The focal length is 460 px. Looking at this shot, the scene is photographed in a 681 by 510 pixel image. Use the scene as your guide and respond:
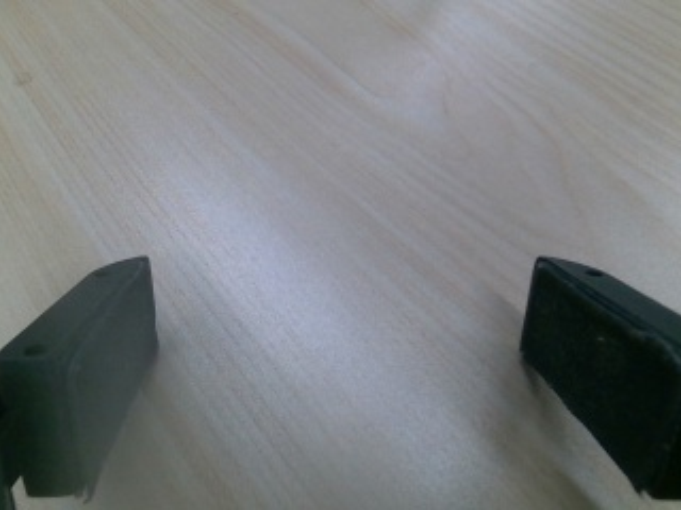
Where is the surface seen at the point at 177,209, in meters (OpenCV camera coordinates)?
(-0.043, -0.012, 0.119)

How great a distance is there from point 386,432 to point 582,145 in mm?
99

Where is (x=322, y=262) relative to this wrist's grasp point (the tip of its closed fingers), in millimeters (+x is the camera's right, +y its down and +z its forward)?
(-3, -5, 2)

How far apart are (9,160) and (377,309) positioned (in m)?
0.111

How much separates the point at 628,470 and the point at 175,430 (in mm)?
79

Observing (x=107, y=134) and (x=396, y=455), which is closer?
(x=396, y=455)

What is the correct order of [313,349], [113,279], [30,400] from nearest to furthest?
[30,400], [113,279], [313,349]

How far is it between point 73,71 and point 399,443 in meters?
0.147

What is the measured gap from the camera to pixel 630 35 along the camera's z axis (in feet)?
0.537

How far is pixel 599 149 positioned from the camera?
0.453 ft

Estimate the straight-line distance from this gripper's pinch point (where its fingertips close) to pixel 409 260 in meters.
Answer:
0.020

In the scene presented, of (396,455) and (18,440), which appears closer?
(18,440)

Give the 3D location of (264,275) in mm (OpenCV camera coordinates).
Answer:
(-19, 5, 112)

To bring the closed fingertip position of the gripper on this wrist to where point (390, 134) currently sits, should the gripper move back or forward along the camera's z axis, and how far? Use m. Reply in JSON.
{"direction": "forward", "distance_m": 0.023}

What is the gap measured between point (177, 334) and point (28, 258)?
0.148 feet

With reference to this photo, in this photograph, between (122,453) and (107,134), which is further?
(107,134)

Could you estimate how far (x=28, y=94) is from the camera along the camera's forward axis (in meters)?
0.136

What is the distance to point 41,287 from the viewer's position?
0.105 m

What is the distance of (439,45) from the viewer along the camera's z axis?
0.513 feet

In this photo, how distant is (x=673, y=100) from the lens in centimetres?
14.9

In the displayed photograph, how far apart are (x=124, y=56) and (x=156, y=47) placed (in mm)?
11

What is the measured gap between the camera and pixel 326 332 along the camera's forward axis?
0.106 m

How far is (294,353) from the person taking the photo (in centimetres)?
10.3

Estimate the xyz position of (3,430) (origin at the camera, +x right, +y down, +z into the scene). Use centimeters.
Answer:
(-4.4, 2.3, 5.6)

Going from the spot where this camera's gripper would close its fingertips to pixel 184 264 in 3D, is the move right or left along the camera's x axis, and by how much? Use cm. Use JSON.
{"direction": "left", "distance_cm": 3.7}

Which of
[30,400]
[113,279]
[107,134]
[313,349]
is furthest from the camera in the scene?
[107,134]

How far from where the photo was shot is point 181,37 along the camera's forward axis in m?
0.153
